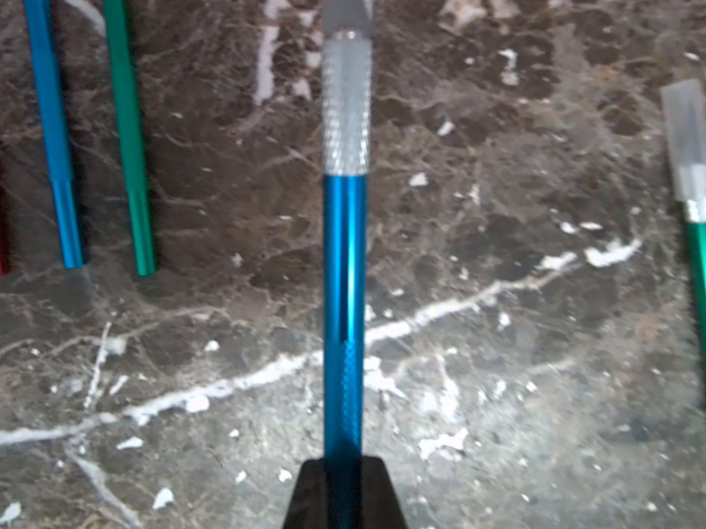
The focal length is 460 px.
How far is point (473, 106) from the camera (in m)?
0.169
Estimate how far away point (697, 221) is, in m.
0.169
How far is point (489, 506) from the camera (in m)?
0.180
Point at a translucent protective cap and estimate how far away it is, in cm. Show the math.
Pixel: (684, 96)
Endpoints: (680, 81), (698, 200)
Size in pixels = √((698 − 680)² + (200 − 81)²) = 120 px
Physical size ≈ 4.1 cm
Distance from the camera = focal length × physical size / size in pixels = 460 × 4.1 / 120 = 15.7 cm
